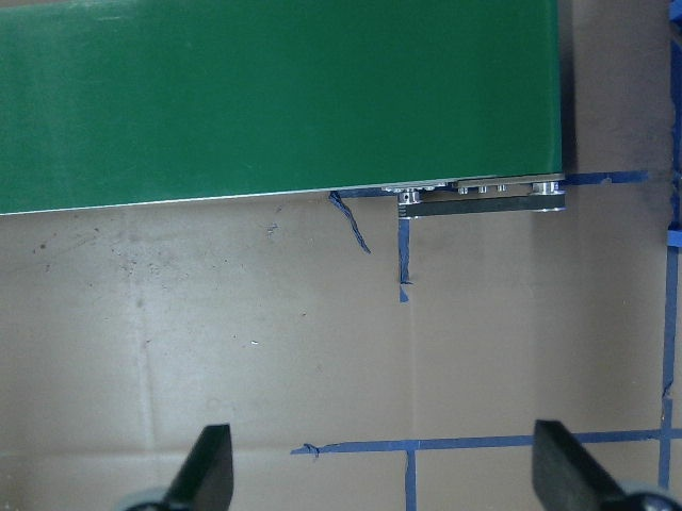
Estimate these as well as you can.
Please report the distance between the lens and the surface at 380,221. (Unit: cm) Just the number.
44
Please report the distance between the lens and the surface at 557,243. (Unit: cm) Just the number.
44
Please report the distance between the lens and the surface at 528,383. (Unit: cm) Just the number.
46
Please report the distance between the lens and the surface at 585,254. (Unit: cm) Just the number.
44
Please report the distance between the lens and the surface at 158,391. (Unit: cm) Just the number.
47
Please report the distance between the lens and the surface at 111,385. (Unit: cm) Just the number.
47
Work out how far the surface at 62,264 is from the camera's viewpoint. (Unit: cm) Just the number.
45
